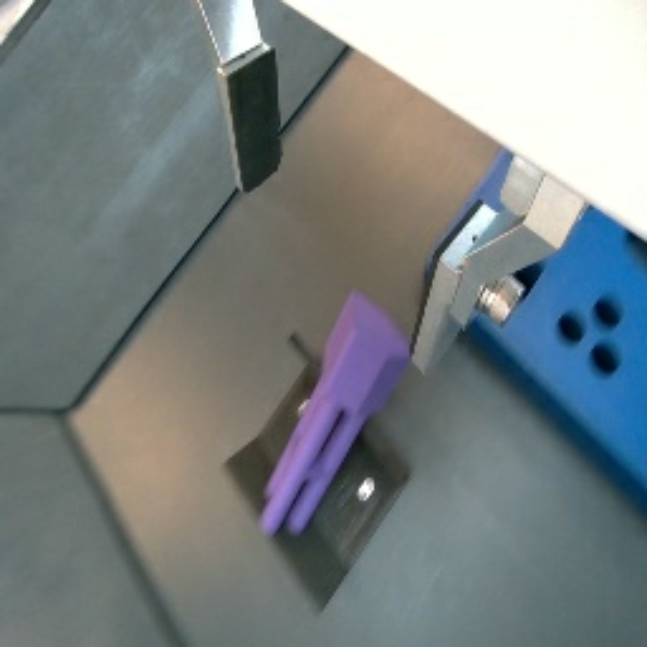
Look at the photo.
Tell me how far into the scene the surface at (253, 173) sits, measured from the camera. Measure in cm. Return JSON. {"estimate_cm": 15.4}
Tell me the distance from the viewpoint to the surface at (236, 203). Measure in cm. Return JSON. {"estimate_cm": 43.7}
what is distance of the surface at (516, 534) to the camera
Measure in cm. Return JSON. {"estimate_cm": 31.3}
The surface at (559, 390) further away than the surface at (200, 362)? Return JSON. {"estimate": false}
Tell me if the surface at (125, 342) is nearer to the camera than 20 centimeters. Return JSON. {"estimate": false}
